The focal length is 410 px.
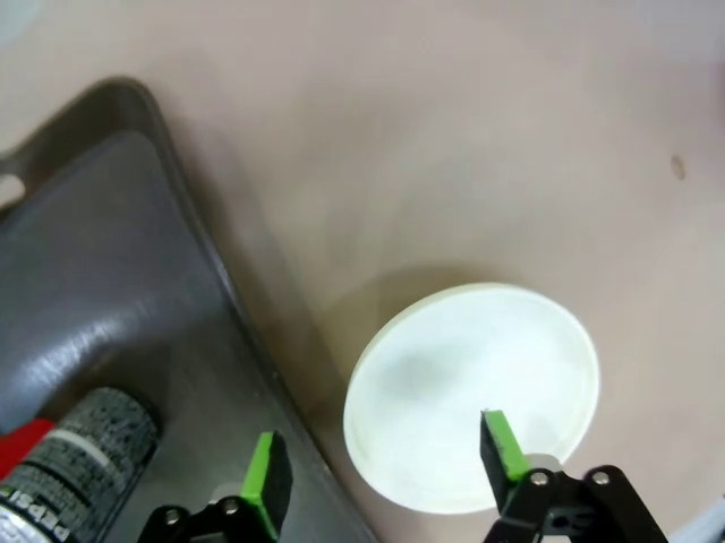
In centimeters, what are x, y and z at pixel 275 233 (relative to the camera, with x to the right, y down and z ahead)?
(-4.0, -2.0, 18.6)

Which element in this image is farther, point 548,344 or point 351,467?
point 351,467

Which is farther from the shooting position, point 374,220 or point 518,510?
point 374,220

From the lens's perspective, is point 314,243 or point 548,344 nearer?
point 548,344

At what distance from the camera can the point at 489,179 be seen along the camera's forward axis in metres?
0.181

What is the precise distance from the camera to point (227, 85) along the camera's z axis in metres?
0.167

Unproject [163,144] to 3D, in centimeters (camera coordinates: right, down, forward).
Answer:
(-8.6, -5.8, 15.7)

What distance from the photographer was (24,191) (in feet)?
0.545

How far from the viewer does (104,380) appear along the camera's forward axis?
20.1cm

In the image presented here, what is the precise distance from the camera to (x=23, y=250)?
0.180 meters

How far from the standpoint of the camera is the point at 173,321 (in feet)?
0.630

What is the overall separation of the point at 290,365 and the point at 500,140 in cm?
15.0

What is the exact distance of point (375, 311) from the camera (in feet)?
0.645

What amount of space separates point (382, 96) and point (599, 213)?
124 millimetres

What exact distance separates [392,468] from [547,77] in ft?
0.640

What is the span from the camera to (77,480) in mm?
124

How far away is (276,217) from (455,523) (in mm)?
223

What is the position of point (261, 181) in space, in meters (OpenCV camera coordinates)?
(-0.046, -0.044, 0.180)

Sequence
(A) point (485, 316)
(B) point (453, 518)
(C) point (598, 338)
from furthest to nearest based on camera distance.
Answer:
(B) point (453, 518)
(C) point (598, 338)
(A) point (485, 316)

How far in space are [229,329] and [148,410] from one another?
0.246 ft

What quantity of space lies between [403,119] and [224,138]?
0.082 m

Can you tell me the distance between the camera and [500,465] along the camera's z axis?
0.104m

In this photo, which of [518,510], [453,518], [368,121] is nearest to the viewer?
[518,510]
